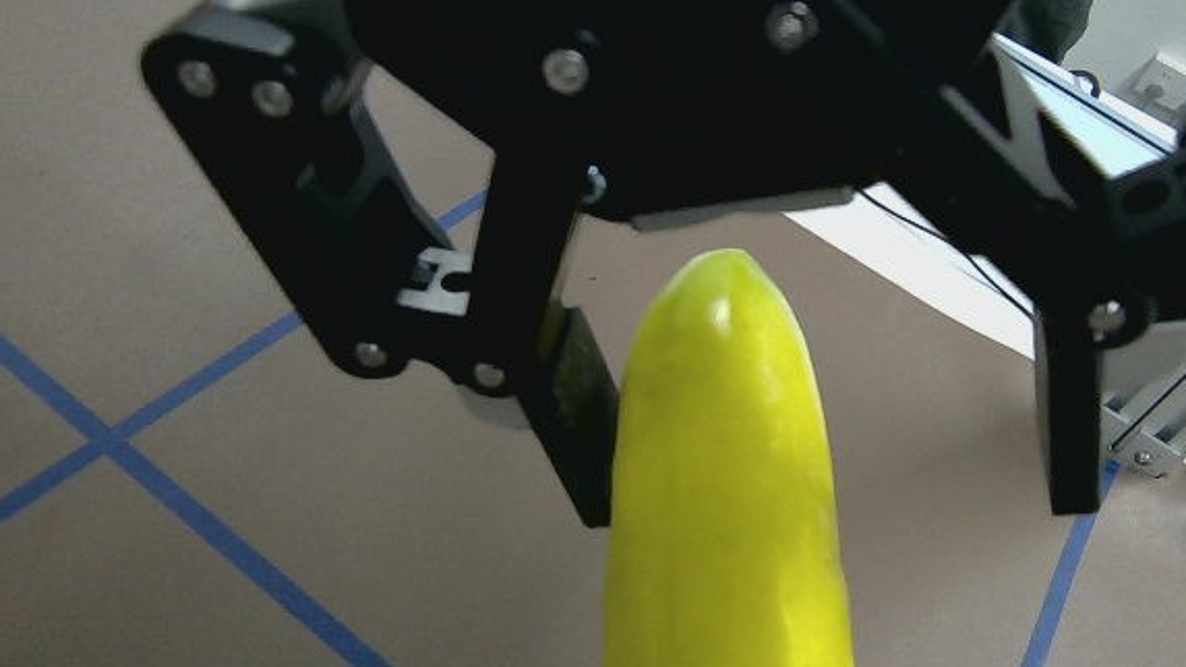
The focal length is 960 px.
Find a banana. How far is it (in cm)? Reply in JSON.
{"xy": [729, 655], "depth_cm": 13.6}
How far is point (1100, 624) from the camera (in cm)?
49.5
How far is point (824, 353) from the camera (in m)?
0.575
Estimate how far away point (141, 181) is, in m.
0.527
